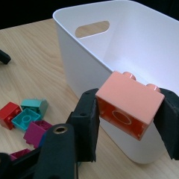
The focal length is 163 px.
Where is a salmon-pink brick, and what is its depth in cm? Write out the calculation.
Pixel: (130, 102)
Edges: (102, 86), (153, 117)
Span in pixels = sqrt((153 - 102)**2 + (117 - 86)**2) = 60 px
True span ~ 3.2 cm
Depth = focal length * true span / span in pixels = 163 * 3.2 / 60 = 8.7 cm
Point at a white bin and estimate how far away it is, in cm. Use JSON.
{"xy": [165, 63], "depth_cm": 32.7}
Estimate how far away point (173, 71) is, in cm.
31.8
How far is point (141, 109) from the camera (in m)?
0.08
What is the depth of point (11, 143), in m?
0.25
